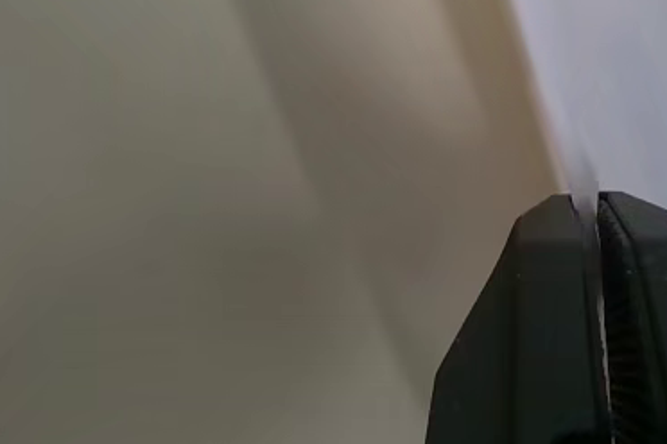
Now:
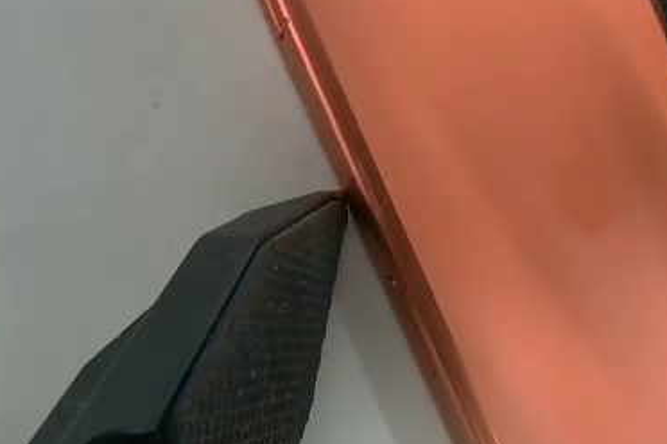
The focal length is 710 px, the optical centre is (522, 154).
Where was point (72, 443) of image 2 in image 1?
on the gripper
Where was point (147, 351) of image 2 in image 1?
on the gripper
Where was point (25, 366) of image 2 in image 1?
out of view
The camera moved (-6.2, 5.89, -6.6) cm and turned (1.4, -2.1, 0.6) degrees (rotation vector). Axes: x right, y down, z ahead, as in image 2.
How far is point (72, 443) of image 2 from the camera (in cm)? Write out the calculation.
Same point in image 1: it moves with the camera, so can't triangulate
Depth by eye: about 5.5 cm
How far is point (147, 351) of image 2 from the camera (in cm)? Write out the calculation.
Same point in image 1: it moves with the camera, so can't triangulate
Depth by eye: about 6.1 cm
